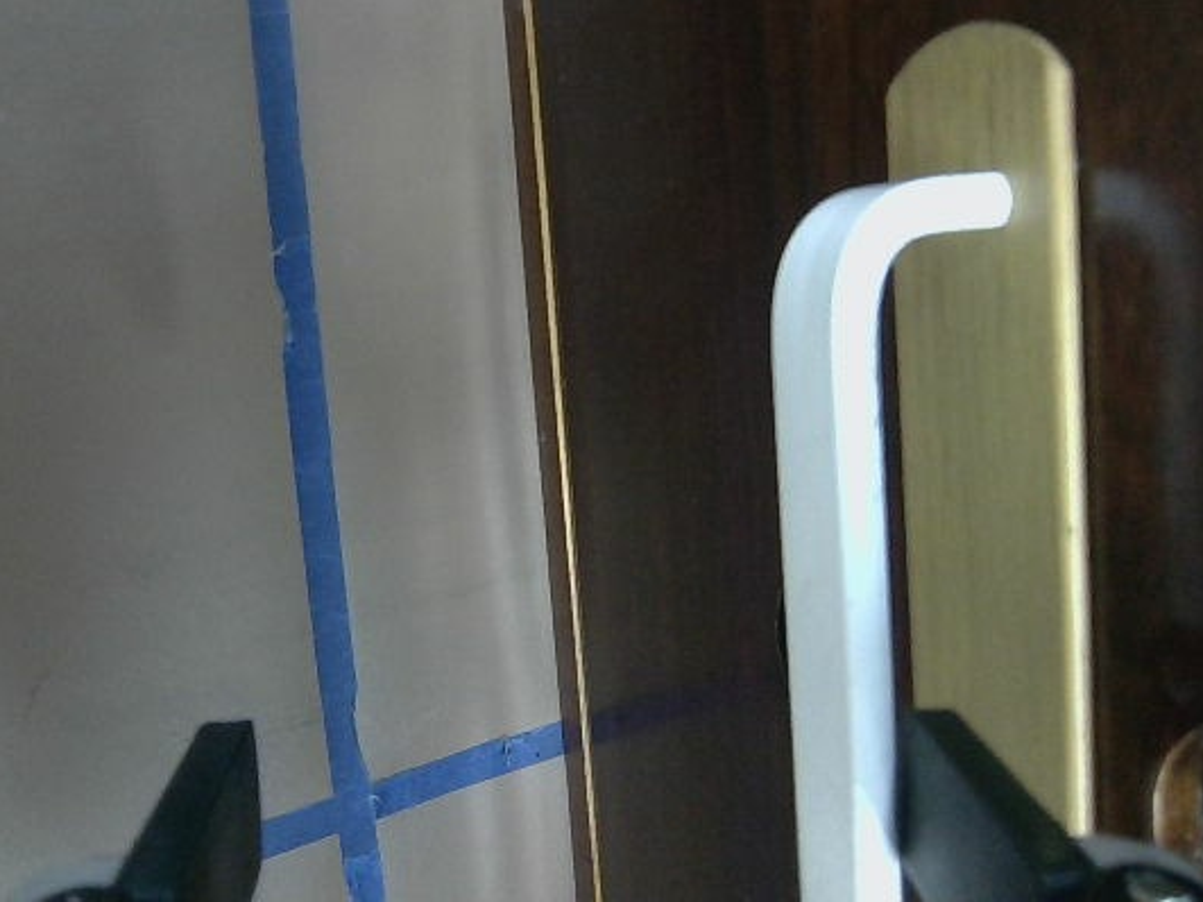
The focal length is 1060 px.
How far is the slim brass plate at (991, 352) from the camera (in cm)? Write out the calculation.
Real size ≈ 2.7 cm
Edge pixels: (902, 432), (1081, 425)
Size in pixels = √((1081 − 902)² + (432 − 425)²) = 179 px
Depth = focal length × real size / size in pixels = 1060 × 2.7 / 179 = 16.0 cm
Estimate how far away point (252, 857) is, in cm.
13.2
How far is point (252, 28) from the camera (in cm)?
26.4
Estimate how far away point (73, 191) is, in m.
0.249
